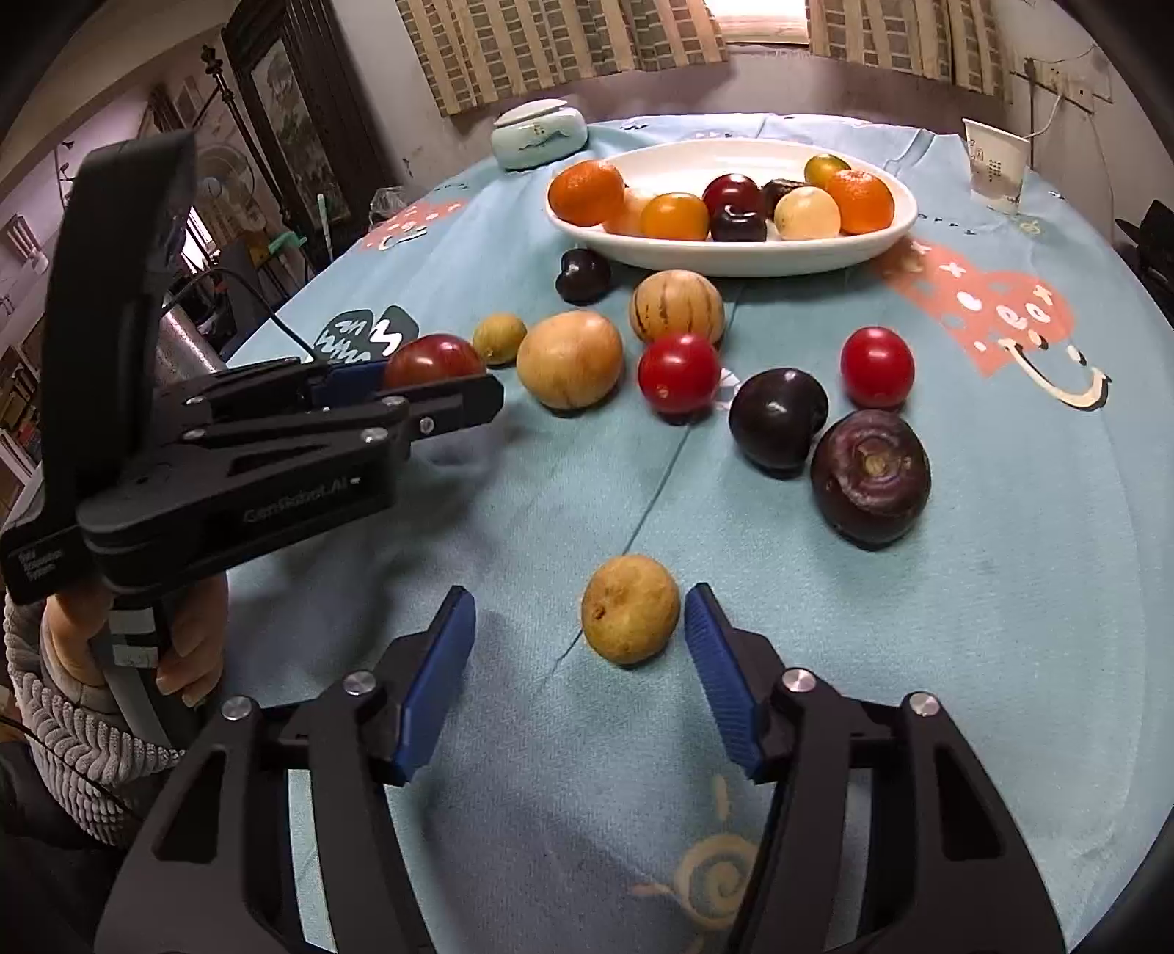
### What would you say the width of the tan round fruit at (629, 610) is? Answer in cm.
2.5

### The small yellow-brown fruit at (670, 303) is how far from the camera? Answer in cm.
16.6

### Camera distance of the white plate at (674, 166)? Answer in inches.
12.7

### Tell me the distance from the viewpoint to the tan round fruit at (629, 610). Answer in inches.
4.2

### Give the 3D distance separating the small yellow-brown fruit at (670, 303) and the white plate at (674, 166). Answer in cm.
26.4

